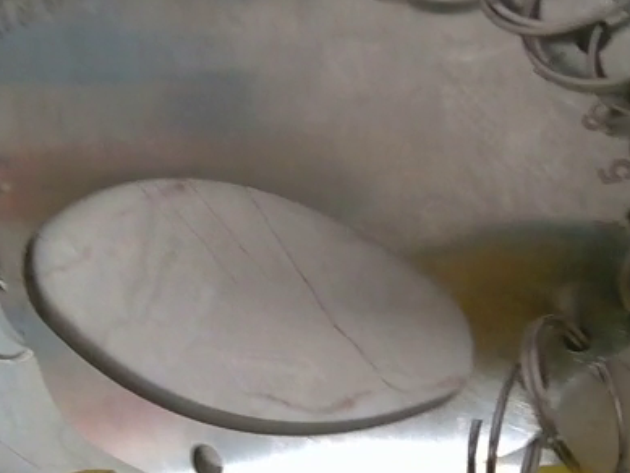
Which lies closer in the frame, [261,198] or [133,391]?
[261,198]

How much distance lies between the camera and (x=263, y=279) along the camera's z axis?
122mm

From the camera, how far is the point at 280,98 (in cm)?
11.3

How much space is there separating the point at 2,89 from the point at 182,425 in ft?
0.302

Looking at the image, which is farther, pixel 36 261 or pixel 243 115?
pixel 36 261

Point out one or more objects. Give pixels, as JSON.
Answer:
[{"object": "loose split ring", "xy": [551, 430]}]

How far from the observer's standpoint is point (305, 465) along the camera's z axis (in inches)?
4.92

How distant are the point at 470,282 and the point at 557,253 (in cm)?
1.4

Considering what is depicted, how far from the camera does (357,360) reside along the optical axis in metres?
0.114

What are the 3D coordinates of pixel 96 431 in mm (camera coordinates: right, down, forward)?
(-56, 50, 160)

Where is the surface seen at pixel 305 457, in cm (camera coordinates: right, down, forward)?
(-0.2, 4.4, 12.5)

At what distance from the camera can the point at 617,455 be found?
0.302 feet

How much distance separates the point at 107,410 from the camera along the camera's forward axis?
6.15 inches

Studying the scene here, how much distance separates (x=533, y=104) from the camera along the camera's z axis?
0.090 metres

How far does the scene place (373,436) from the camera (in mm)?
115

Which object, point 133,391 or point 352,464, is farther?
point 133,391

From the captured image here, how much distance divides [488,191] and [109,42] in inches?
3.35

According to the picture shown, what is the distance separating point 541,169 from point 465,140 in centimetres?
1.2
